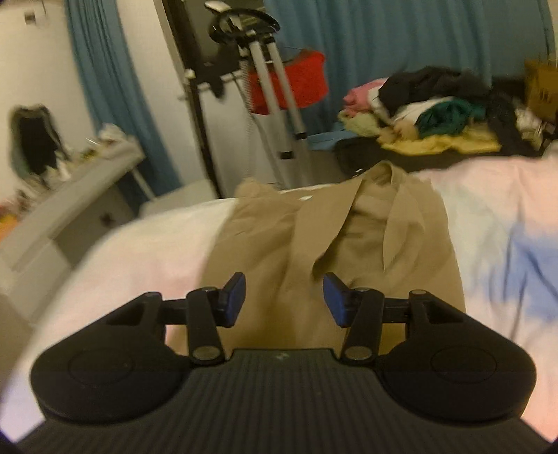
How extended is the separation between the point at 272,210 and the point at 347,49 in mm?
1113

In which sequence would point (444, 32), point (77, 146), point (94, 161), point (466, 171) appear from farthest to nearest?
point (77, 146), point (94, 161), point (444, 32), point (466, 171)

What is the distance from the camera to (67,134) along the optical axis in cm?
123.5

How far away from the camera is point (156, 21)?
3.642 ft

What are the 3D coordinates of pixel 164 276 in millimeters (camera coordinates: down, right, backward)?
(74, -153, -303)

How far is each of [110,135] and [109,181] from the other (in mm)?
371

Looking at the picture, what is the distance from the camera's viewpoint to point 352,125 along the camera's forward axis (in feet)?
3.242

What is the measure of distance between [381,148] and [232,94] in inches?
36.11

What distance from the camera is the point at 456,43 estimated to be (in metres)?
0.813

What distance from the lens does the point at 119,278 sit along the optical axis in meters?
0.321

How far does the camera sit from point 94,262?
14.95 inches

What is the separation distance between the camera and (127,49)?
1.198 meters

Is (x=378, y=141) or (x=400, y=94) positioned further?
(x=378, y=141)

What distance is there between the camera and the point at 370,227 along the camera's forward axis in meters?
0.221

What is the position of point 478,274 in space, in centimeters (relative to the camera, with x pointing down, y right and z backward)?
(5.0, 17.4, -18.0)

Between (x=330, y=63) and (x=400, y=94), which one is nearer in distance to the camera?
(x=400, y=94)

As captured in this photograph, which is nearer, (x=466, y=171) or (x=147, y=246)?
(x=466, y=171)

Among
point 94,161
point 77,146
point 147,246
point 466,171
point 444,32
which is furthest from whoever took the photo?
point 77,146

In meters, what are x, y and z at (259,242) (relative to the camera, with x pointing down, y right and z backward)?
(0.021, -0.021, -0.236)

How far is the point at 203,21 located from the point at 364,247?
5.546 ft

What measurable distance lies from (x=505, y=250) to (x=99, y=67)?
2088mm

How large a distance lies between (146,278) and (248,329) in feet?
0.717

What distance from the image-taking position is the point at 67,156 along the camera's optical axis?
1.180 meters
